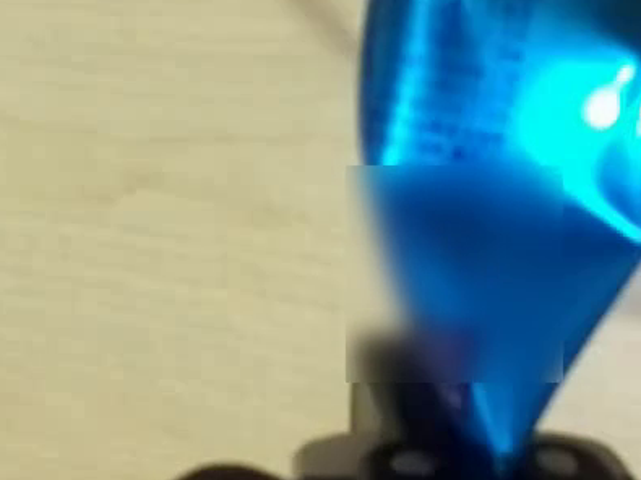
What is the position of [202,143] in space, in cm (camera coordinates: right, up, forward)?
(-3.2, 2.5, 31.3)

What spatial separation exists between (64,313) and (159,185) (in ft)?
0.263

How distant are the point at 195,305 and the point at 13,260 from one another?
65 millimetres

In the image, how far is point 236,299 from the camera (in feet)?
1.153

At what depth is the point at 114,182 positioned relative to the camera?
33.6 centimetres

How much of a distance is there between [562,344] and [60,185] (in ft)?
0.785

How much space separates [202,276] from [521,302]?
22.4 cm

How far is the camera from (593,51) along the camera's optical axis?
0.137 m

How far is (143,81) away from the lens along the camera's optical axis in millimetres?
306

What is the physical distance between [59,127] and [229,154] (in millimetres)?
52

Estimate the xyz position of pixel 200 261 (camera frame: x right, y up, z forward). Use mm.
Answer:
(-36, -6, 346)

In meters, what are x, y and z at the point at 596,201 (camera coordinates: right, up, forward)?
(0.031, 0.004, 0.138)

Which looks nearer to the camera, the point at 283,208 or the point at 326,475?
the point at 326,475

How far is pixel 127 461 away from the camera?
438mm

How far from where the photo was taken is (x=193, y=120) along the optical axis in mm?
309

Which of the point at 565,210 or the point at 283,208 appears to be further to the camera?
the point at 283,208

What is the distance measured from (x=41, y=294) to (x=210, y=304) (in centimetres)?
6.5

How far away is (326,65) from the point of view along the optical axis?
0.282m

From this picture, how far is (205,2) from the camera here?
282 mm

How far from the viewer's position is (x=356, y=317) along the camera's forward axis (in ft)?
1.110
